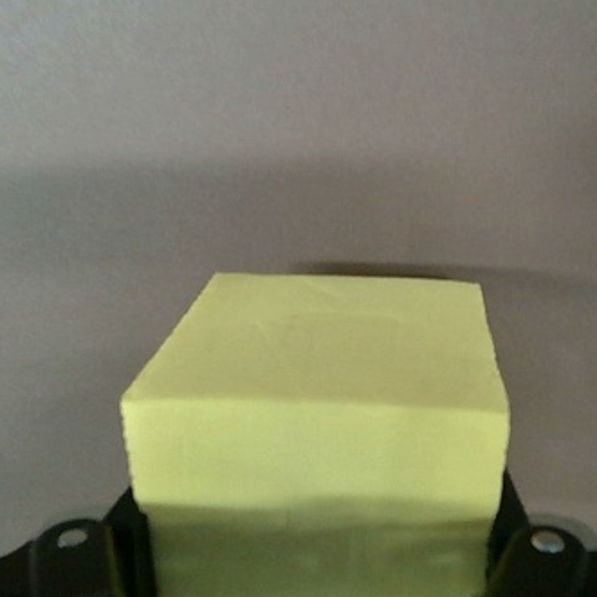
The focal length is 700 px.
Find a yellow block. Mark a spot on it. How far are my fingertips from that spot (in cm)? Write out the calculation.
Where the fingertips would meet: at (331, 492), depth ≈ 16.4 cm
Yellow block: at (320, 419), depth ≈ 11.4 cm
Forward = object depth - fingertip depth = 11.4 - 16.4 = -5.0 cm
Right of the fingertips ≈ 0.1 cm
Down from the fingertips ≈ -3.1 cm
Total distance = sqrt(forward^2 + right^2 + down^2) = sqrt((-5.0)^2 + 0.1^2 + (-3.1)^2) = 5.9 cm
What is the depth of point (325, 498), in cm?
11.7
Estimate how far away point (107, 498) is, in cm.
21.9
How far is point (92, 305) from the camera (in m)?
0.20
